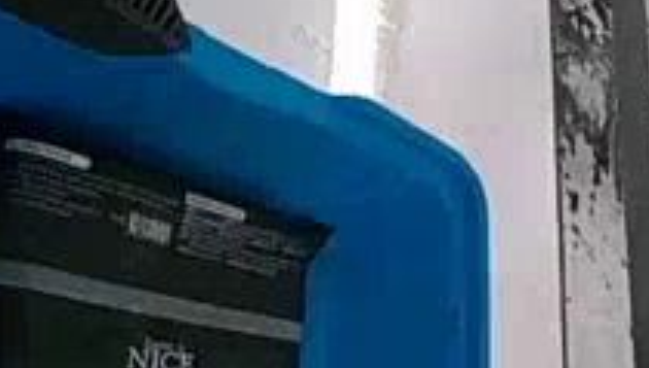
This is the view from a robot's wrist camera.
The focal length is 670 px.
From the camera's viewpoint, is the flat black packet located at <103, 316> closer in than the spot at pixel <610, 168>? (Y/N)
Y
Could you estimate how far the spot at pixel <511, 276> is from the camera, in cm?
About 40.0 centimetres.
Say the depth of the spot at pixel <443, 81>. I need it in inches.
Maybe 16.0 inches.
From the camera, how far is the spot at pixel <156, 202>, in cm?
Approximately 24.3 centimetres.
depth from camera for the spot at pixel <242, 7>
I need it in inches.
12.7 inches.
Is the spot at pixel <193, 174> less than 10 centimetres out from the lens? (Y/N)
N
